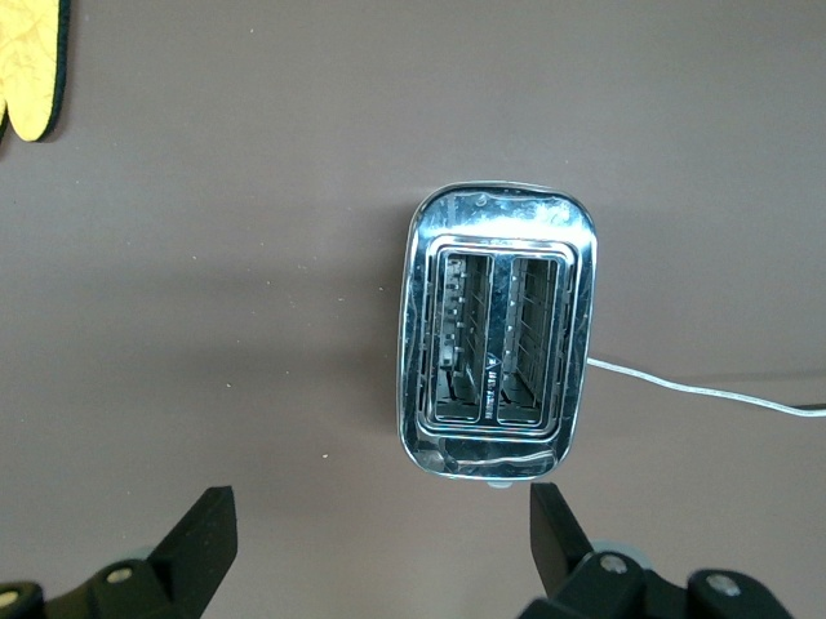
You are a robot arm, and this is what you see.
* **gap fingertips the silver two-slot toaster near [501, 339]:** 0.26 metres.
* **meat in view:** No.
